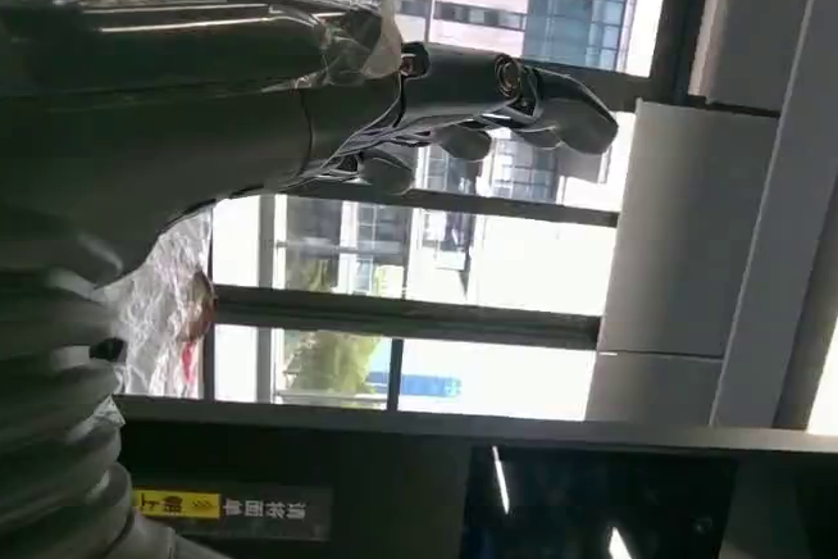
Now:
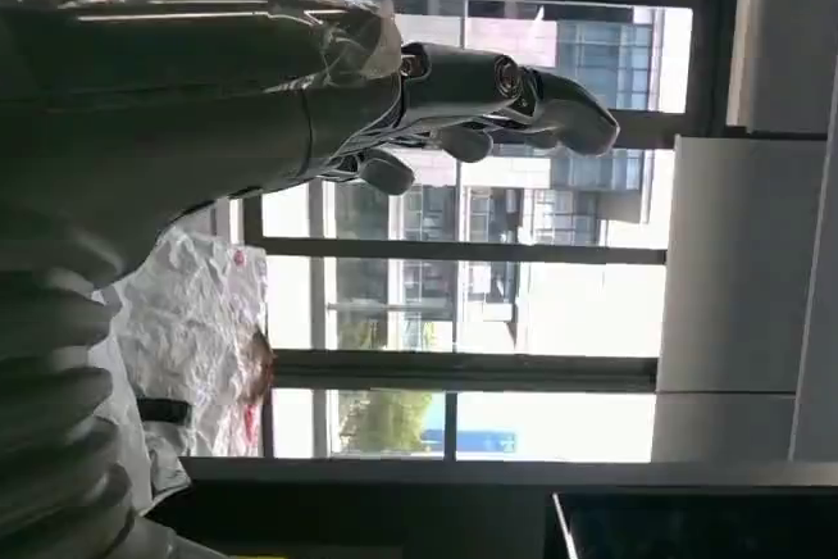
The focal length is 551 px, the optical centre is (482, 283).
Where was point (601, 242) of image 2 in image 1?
[558, 199]
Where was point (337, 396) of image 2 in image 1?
[283, 335]
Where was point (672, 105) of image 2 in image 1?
[638, 67]
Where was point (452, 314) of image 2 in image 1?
[405, 259]
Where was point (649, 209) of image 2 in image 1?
[607, 169]
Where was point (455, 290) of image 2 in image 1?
[409, 235]
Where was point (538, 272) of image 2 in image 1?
[494, 224]
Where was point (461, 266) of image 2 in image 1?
[417, 211]
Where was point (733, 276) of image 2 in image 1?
[679, 243]
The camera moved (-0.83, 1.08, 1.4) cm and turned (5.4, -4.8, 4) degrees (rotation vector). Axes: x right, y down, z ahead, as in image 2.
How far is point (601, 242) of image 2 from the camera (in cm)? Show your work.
In image 1: (558, 199)
Lens distortion: small
With the camera's turn undone = (558, 199) rotated by (-5.4, 4.8, -4) degrees = (600, 244)
Disparity in y = 244 - 242 = 2 px, too small to triangulate
Depth by eye ≈ 216.2 cm
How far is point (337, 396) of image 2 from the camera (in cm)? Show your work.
In image 1: (283, 335)
Lens distortion: small
With the camera's turn undone = (283, 335) rotated by (-5.4, 4.8, -4) degrees = (337, 398)
Disparity in y = 398 - 396 = 2 px, too small to triangulate
Depth by eye ≈ 241.8 cm
